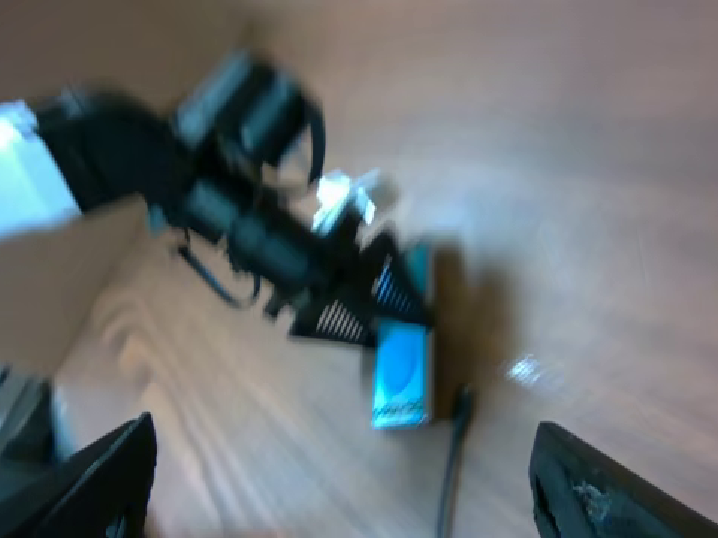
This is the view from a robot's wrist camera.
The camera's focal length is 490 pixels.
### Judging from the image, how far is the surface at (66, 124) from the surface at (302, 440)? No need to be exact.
31 cm

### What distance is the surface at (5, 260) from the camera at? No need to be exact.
79 cm

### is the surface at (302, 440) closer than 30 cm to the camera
no

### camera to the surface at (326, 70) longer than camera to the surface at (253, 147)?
yes

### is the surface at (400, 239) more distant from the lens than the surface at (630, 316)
yes

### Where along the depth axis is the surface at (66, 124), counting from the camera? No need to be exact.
25 cm

